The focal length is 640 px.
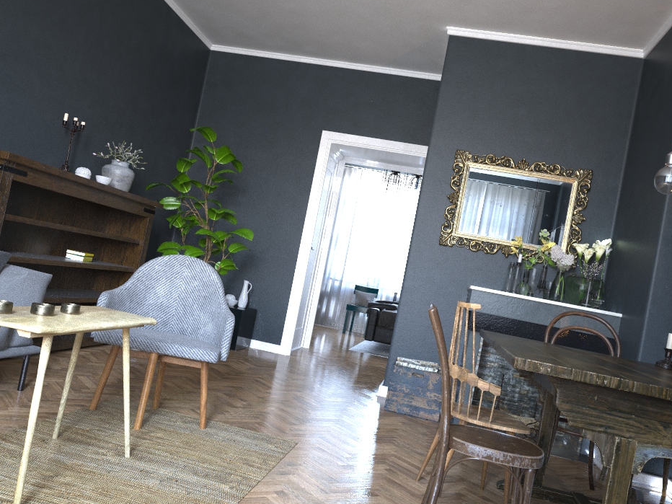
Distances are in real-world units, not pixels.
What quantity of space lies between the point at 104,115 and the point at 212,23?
1.67 m

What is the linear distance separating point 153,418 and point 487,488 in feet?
5.37

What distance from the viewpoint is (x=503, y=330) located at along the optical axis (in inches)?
172

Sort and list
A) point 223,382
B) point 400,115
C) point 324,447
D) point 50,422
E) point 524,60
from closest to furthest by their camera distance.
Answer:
point 50,422
point 324,447
point 223,382
point 524,60
point 400,115

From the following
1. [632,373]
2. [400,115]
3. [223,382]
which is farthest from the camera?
[400,115]

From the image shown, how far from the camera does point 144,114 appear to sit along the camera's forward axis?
222 inches

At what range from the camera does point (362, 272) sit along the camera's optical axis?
35.7 ft

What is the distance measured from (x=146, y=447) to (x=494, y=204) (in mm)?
3321

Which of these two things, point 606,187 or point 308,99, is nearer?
point 606,187

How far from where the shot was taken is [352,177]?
36.1ft

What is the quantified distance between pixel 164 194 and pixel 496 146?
3.22m

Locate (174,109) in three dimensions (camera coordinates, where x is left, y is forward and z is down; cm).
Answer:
(156, 618, -137)

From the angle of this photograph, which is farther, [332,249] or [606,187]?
[332,249]

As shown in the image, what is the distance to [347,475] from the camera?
111 inches

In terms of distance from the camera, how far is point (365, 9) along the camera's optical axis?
513 centimetres

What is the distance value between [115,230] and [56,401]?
239 centimetres

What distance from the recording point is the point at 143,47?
542 cm

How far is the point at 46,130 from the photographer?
4.37 m

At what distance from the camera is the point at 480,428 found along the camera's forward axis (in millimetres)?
2366

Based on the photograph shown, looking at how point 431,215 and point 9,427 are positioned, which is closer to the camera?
point 9,427

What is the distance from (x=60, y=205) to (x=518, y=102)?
140 inches

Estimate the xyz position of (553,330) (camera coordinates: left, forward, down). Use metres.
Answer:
(-1.47, 4.32, 0.53)

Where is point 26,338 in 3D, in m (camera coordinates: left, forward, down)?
(1.50, 3.10, 0.42)
